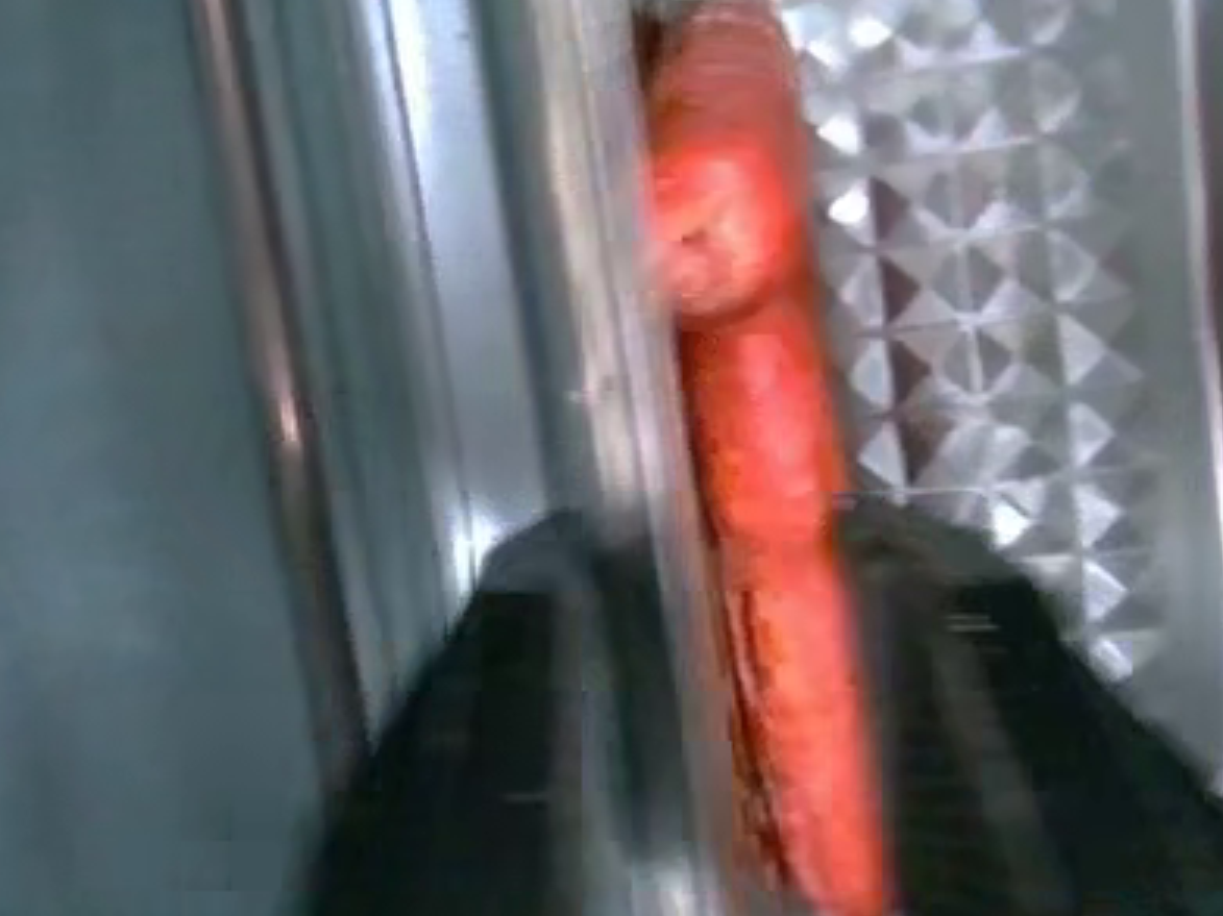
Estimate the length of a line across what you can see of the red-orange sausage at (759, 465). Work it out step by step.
Actual span ≈ 1.2 cm
Opposite edges: (698, 473), (844, 456)
Span in the image = √((844 − 698)² + (473 − 456)²) = 147 px
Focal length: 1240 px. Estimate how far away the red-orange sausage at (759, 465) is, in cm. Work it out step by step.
Depth = focal length × actual span ÷ span in the image = 1240 × 1.2 ÷ 147 = 10.1 cm
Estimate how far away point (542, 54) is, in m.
0.09
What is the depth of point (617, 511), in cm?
9.1
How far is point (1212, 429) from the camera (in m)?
0.22
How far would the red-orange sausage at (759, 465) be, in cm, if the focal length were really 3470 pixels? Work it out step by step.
Depth = focal length × actual span ÷ span in the image = 3470 × 1.2 ÷ 147 = 28.3 cm
